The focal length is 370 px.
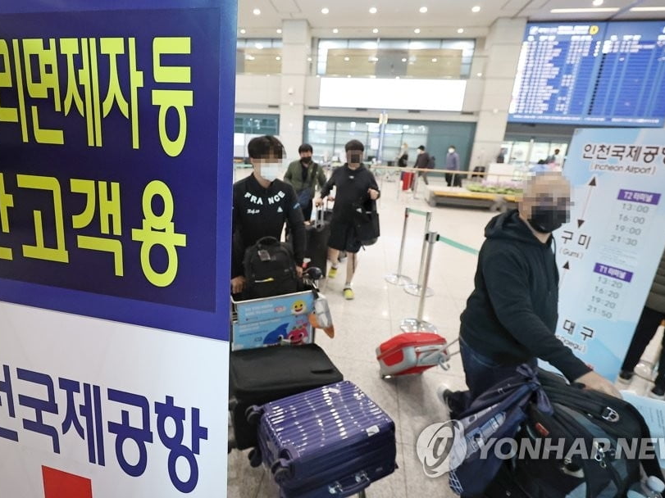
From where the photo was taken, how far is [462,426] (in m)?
1.42

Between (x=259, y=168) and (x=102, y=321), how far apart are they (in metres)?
1.71

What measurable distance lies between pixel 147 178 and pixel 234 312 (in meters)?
1.44

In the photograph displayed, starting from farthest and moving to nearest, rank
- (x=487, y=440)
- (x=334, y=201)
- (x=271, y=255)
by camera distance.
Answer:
(x=334, y=201)
(x=271, y=255)
(x=487, y=440)

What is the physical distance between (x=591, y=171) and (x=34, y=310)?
2855 mm

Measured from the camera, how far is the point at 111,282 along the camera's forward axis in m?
0.65

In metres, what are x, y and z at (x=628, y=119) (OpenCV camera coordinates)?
(9.32, -4.13, 12.64)

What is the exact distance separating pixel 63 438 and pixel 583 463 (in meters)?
1.41

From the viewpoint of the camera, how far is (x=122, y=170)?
60 cm

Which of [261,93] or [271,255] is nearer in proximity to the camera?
[271,255]

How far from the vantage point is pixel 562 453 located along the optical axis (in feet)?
3.98

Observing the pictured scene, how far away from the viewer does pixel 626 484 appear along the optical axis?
47.0 inches

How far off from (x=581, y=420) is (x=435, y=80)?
1432 cm

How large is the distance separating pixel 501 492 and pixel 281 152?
191 centimetres

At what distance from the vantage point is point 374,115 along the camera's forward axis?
14.1 m

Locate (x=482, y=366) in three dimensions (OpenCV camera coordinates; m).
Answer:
(0.69, 0.55, 1.79)

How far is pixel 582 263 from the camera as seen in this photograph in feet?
8.42

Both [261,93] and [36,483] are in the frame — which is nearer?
[36,483]

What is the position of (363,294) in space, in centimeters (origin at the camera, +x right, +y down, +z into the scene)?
(32, 49, 405)

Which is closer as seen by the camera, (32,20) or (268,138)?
(32,20)

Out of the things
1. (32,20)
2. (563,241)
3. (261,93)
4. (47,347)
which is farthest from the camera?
(261,93)

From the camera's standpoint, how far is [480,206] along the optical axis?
32.7ft

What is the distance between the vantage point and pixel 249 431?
5.49 ft
